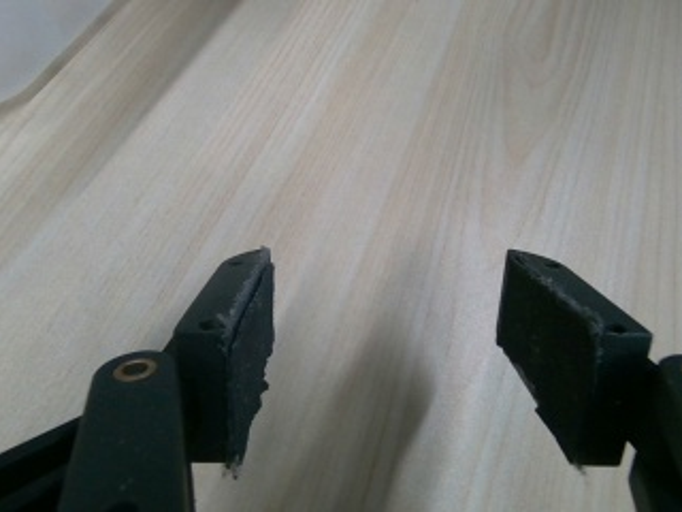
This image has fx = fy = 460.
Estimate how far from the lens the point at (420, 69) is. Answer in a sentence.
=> The distance between the camera and the point at (420, 69) comes out to 7 inches.
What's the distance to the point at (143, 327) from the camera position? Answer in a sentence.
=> From the viewpoint of this photo, the point at (143, 327) is 5 inches away.
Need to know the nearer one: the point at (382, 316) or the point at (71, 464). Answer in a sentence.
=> Comparing the point at (382, 316) with the point at (71, 464), the nearer to the camera is the point at (71, 464).
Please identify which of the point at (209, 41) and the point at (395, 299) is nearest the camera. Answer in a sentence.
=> Comparing how far the point at (209, 41) and the point at (395, 299) are from the camera, the nearer is the point at (395, 299).
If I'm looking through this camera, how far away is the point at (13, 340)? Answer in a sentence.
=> From the lens, the point at (13, 340) is about 4 inches away.
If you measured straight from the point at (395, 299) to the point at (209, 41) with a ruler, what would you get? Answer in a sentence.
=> A straight line from the point at (395, 299) to the point at (209, 41) would be 4 inches long.
